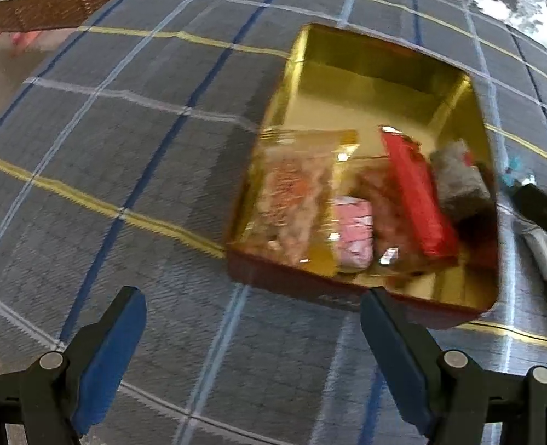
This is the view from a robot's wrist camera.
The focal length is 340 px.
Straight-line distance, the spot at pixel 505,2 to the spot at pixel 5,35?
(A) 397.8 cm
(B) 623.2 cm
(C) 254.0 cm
C
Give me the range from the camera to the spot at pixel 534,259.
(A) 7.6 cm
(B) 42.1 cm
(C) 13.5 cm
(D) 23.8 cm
D
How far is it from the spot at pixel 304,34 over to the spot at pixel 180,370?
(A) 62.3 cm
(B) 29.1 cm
B
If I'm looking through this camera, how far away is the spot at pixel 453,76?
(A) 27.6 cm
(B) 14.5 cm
A
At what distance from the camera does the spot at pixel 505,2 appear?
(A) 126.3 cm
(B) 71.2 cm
B
